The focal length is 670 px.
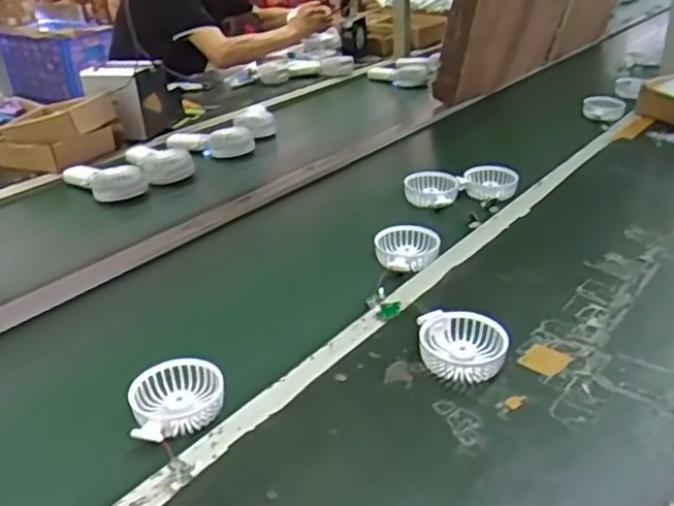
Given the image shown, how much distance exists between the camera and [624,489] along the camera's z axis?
0.552 meters

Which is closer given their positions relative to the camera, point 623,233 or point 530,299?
point 530,299

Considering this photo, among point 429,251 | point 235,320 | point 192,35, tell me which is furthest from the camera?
point 192,35

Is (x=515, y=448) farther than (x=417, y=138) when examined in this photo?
No

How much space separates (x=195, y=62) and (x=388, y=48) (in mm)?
586

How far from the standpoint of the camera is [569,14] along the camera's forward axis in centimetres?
171.9

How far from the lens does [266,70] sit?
1757 mm

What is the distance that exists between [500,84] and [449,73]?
207mm

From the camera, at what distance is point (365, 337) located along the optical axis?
0.731 meters

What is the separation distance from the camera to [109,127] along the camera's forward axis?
133.6 cm

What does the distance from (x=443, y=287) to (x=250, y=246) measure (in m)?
0.456

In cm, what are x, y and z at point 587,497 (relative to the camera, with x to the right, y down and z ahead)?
(20.9, 20.4, 54.5)

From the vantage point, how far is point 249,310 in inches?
43.30

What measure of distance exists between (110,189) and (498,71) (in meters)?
0.963

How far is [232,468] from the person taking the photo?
0.578m

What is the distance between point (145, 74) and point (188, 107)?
0.140m

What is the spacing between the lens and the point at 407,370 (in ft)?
2.227

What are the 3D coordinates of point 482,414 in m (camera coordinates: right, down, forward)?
(0.138, 0.153, 0.623)

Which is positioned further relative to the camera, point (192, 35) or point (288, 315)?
point (192, 35)

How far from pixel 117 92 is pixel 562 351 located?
99.2 centimetres

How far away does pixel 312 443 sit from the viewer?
0.605 metres

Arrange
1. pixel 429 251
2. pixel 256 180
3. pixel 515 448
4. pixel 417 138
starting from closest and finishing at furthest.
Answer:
pixel 515 448 < pixel 429 251 < pixel 256 180 < pixel 417 138

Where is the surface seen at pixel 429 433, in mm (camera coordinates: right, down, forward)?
(85, 165, 607)
